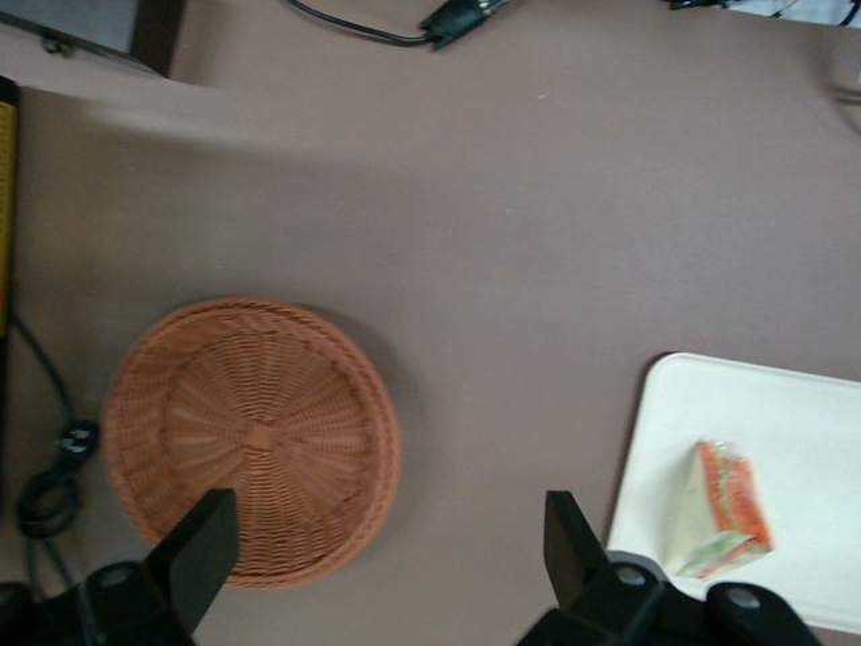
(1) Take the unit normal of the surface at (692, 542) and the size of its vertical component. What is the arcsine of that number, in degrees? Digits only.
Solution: 6
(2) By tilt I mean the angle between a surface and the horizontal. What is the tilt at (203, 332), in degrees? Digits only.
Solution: 55
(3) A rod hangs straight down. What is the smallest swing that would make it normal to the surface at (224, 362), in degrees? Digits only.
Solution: 8
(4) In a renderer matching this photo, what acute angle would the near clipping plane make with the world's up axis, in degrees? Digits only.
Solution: 83
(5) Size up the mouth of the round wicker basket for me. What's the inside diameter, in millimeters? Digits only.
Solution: 271
